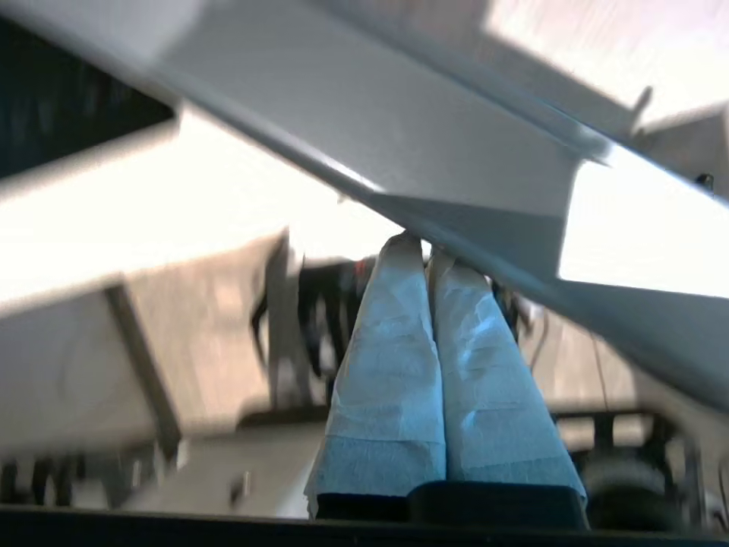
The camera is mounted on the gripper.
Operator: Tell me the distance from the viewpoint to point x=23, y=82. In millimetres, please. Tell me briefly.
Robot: Point x=23, y=82 sits 407 mm from the camera.
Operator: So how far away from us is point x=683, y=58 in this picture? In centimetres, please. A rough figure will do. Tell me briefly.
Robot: Along the camera's viewing axis, point x=683, y=58 is 33 cm out.
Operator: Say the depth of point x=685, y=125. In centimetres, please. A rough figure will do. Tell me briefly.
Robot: The depth of point x=685, y=125 is 34 cm.
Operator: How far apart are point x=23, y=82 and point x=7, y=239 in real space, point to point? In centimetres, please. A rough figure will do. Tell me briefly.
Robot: From point x=23, y=82 to point x=7, y=239 it is 14 cm.
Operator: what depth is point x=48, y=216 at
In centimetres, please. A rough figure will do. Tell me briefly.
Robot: In camera coordinates, point x=48, y=216 has a depth of 44 cm.
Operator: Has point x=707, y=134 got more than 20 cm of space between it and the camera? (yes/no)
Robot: Yes
